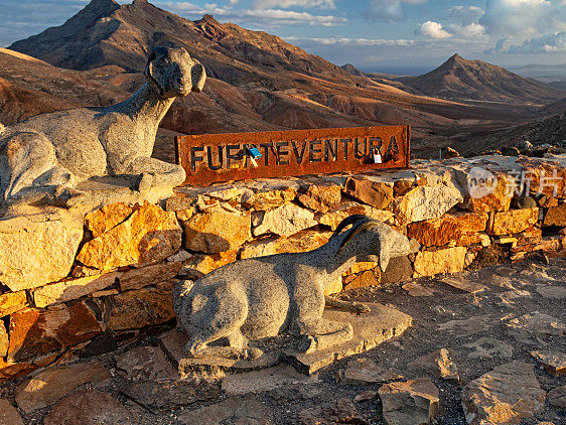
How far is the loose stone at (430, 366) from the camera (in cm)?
342.0
